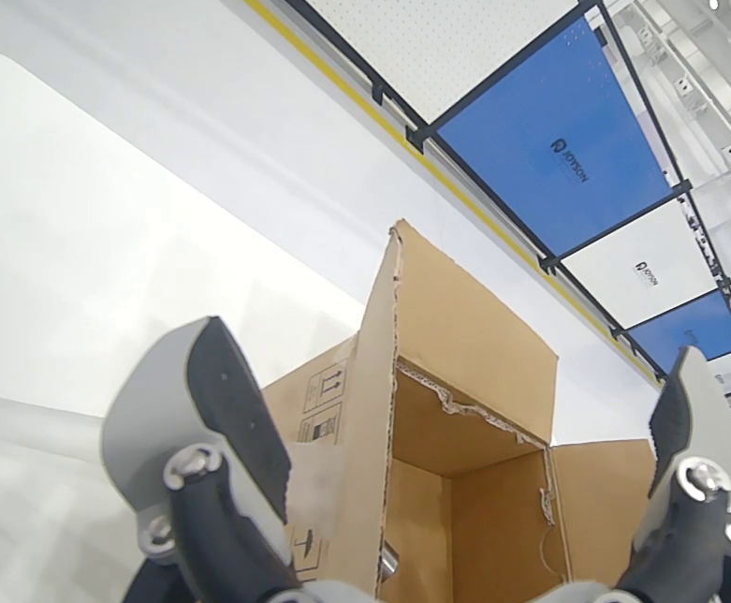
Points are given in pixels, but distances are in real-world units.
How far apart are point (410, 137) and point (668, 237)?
1994mm

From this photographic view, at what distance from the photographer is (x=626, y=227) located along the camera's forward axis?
9.348 ft

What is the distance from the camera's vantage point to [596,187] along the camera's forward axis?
264.3 centimetres

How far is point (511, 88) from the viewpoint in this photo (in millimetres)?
2225

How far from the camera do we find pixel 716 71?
268.25 inches

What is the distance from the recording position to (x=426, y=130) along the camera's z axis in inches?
96.91

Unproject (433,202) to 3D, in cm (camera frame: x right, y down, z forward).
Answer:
(36.3, -52.5, 238.4)

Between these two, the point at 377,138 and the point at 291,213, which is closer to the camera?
the point at 291,213

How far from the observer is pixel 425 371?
39.2cm

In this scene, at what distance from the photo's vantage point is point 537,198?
2749 millimetres

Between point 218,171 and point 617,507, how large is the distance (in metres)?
1.38

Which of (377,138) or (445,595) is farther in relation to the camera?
(377,138)

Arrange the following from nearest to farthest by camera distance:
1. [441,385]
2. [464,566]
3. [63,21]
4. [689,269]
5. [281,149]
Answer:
[441,385], [464,566], [63,21], [281,149], [689,269]

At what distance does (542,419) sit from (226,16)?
1.92 m

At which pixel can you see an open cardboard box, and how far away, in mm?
[447,433], 483 mm

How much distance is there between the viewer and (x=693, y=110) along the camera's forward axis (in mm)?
6329

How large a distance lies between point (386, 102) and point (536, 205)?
1.14 m

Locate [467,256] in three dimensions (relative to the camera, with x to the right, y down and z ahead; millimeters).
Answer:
(554, -250, 2408)
